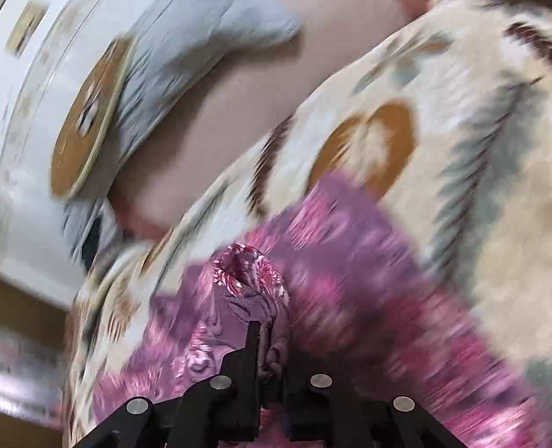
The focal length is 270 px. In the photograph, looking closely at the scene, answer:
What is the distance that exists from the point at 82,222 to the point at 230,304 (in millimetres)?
463

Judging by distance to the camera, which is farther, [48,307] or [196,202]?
[48,307]

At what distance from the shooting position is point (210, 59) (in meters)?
0.337

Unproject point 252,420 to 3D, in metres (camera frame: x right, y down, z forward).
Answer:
(-0.006, 0.055, 0.061)

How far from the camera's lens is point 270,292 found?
127 millimetres

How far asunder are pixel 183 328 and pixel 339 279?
0.176 metres

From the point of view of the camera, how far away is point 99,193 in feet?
1.356

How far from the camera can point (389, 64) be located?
0.928 feet

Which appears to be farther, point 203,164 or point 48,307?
point 48,307

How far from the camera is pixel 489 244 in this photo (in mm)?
123

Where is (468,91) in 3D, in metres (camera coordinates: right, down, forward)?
(0.168, -0.123, 0.174)

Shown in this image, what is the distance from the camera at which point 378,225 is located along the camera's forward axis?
0.172 metres

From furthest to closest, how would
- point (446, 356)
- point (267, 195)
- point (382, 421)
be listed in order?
point (267, 195)
point (446, 356)
point (382, 421)

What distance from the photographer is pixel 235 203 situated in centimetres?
34.5

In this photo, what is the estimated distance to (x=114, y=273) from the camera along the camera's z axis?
1.753ft

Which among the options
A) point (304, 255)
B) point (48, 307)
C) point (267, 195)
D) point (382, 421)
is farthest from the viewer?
point (48, 307)

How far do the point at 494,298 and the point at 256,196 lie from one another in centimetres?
26.1

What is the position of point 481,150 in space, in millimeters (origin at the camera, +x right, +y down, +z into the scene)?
(145, -57, 147)

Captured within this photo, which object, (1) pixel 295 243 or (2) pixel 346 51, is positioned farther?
(2) pixel 346 51

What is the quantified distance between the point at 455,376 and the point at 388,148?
0.604 ft

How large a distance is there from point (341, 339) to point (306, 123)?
0.891 feet

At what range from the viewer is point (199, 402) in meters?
0.062

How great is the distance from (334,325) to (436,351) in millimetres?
70
